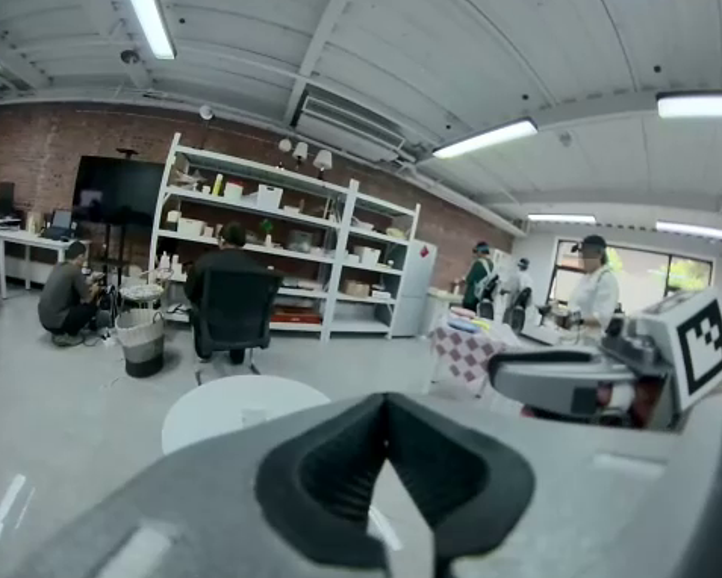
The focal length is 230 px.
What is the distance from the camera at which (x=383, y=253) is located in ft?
10.807

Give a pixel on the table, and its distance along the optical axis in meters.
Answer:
(224, 412), 0.547 meters

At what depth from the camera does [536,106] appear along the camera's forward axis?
1.354 meters

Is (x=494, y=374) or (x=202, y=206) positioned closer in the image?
(x=494, y=374)

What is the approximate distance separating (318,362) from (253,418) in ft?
5.559

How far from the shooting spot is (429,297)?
3.455m

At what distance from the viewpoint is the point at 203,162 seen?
2018 millimetres

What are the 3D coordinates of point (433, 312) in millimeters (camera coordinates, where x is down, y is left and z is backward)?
(381, -1160, -3531)

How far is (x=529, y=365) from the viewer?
14.4 centimetres

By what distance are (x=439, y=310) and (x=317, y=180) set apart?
8.763 ft

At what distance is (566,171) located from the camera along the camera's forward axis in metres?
2.097

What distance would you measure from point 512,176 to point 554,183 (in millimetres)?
657

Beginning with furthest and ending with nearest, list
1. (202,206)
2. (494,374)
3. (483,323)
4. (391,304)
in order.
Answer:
(391,304)
(202,206)
(483,323)
(494,374)

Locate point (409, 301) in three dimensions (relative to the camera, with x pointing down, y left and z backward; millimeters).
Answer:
(186, -691, -3203)

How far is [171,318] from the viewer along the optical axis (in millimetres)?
1960

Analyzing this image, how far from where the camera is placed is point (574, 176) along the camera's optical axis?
210.5cm

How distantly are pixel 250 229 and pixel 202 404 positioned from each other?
2.454 metres

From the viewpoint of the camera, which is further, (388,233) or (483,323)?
(388,233)

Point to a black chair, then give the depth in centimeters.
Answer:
(233, 315), 136.2 centimeters
